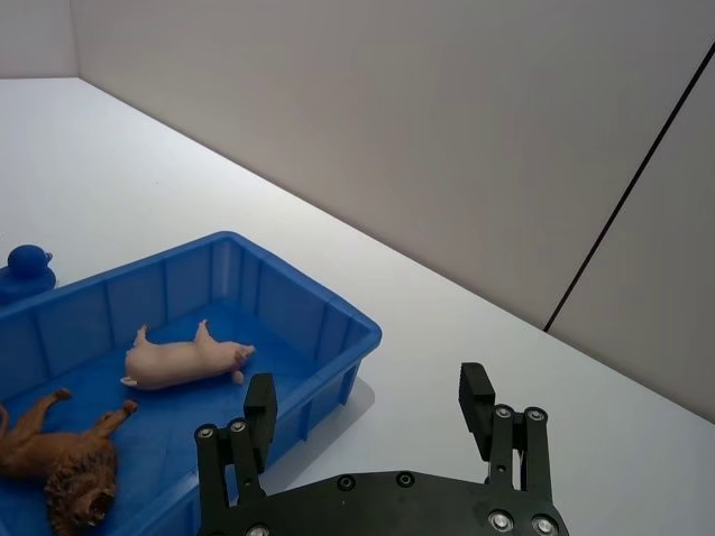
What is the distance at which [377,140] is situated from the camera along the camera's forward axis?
21.53 inches

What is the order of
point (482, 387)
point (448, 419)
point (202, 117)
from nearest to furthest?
point (482, 387) < point (448, 419) < point (202, 117)

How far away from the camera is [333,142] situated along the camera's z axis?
58.7 centimetres

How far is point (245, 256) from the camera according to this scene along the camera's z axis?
0.386m

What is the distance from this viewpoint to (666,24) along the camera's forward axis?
1.168 ft

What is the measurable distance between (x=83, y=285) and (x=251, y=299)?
5.40 inches

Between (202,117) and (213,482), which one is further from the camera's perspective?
(202,117)

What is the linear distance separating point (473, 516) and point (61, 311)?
29.8cm

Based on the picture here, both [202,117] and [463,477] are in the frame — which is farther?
[202,117]

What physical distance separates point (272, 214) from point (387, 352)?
269 millimetres

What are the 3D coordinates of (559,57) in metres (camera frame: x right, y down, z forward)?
(0.186, -0.194, 0.406)

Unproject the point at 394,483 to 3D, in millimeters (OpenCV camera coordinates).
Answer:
(9, 54, 110)

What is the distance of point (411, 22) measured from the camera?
18.64 inches

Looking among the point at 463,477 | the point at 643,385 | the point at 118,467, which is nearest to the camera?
the point at 118,467

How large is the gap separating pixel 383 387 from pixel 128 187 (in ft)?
1.400

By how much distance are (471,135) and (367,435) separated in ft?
1.076

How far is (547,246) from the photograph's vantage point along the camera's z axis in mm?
471

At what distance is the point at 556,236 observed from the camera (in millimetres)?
462

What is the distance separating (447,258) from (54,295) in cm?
40.5

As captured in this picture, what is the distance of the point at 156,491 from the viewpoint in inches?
10.50

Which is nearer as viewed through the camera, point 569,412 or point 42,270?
point 42,270

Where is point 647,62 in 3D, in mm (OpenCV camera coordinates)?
(244, -174, 370)

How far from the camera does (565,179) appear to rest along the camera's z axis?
439 millimetres
